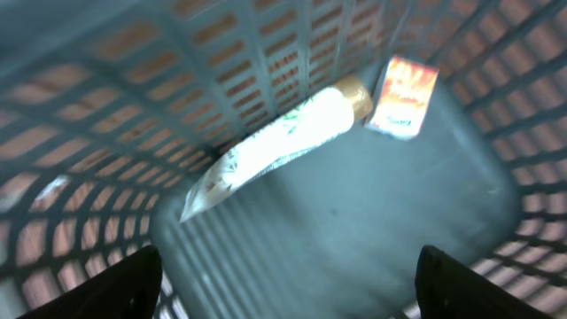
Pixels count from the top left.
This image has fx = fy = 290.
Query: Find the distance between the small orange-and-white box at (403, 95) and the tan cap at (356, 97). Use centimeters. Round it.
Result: 5
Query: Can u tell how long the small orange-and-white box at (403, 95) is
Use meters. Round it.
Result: 0.08
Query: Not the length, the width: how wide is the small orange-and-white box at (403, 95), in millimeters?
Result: 55
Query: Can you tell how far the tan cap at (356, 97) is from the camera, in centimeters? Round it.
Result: 29
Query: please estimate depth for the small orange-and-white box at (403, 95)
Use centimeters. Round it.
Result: 30
